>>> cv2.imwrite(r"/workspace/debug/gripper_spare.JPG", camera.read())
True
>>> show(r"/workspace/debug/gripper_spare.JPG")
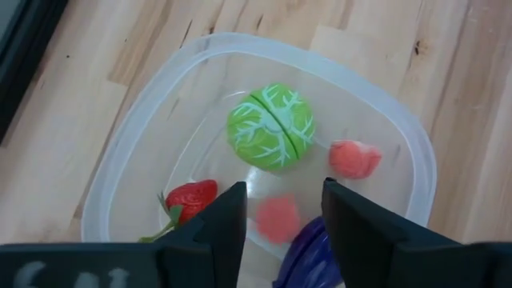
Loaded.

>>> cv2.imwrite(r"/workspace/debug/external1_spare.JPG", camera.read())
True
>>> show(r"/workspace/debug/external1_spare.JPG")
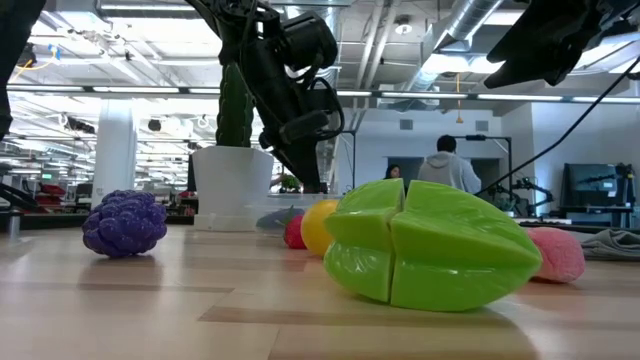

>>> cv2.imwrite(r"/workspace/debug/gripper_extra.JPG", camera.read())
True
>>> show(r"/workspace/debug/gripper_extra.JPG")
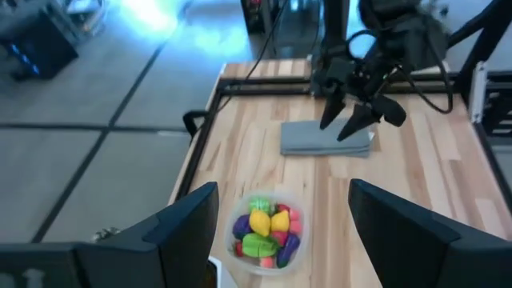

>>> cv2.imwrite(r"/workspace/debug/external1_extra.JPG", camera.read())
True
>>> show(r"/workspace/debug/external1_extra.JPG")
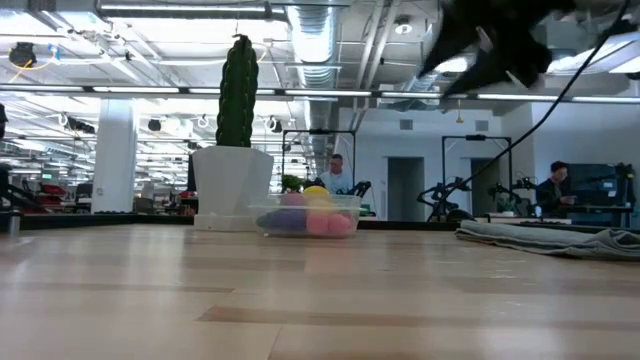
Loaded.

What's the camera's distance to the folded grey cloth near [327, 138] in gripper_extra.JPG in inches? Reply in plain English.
27.7 inches or so.
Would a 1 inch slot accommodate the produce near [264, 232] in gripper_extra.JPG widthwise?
no
